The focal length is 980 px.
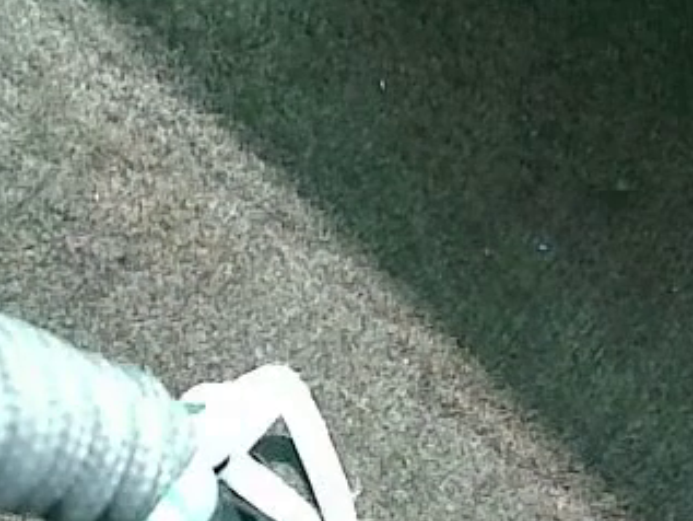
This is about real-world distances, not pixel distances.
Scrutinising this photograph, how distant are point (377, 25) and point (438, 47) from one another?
0.014 metres

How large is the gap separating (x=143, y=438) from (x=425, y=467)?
0.323 ft

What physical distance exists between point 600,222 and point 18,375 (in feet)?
0.498

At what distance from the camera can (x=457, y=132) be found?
208 mm

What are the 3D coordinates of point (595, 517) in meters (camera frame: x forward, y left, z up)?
(0.214, -0.054, -0.056)

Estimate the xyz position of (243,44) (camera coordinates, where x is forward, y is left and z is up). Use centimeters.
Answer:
(19.0, 2.0, 4.0)

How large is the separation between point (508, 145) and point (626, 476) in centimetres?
7.6

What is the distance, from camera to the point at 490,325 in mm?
207

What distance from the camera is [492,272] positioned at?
20.9cm

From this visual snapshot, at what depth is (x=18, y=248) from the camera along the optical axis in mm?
168

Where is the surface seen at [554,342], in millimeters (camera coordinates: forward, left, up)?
(214, -44, -18)

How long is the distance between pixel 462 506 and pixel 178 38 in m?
0.107

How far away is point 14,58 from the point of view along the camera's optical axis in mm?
171

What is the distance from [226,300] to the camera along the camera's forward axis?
0.600 feet

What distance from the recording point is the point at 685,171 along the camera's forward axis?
0.233 meters

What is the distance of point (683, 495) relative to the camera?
0.225m

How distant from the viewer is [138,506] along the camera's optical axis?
109 millimetres

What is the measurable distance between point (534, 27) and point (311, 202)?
0.065 m
